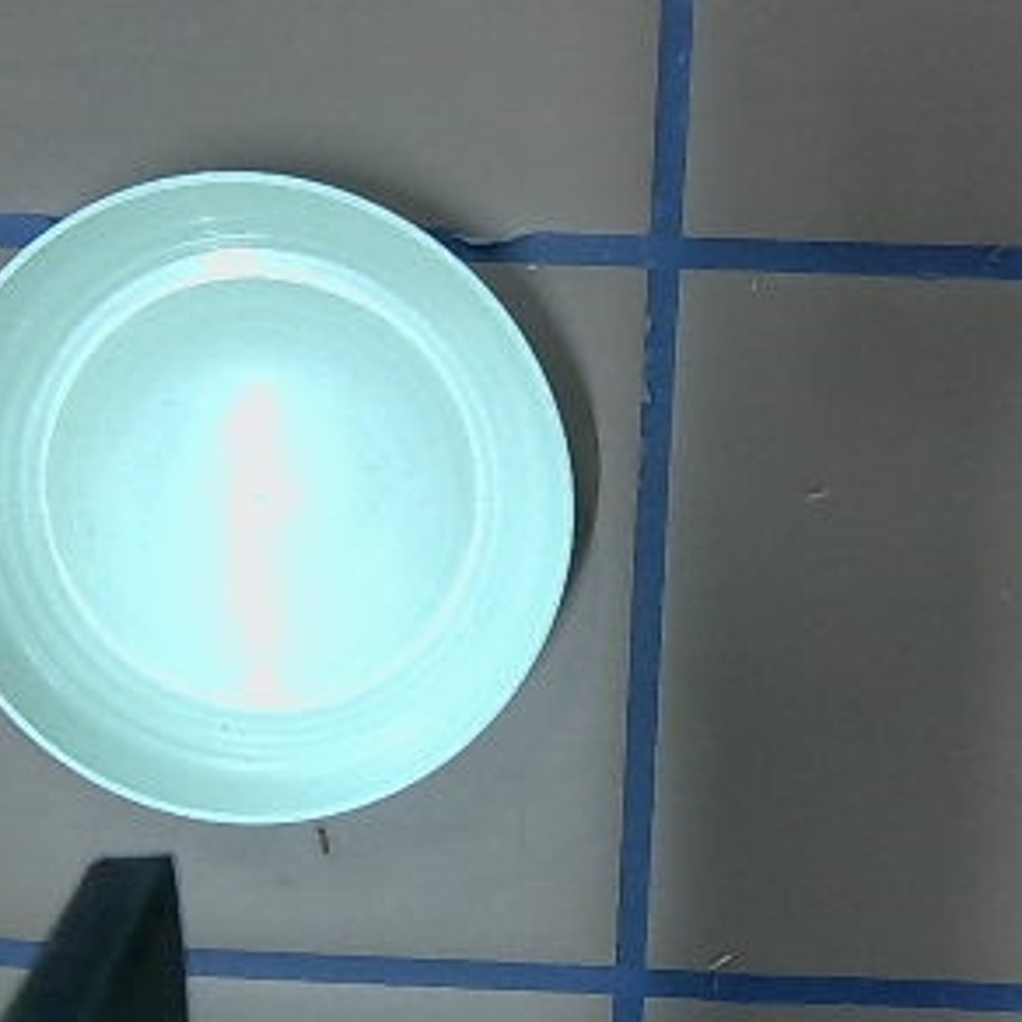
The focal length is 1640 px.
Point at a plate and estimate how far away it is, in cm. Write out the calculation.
Position in the image: (250, 467)
Opposite edges: (8, 264), (478, 734)
Size in the image = √((478 - 8)² + (734 - 264)²) = 665 px
True size ≈ 20.0 cm
Depth = focal length · true size / size in the image = 1640 · 20.0 / 665 = 49.3 cm
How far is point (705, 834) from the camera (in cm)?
53.0
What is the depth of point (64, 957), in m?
0.123
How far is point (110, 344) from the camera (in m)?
0.502
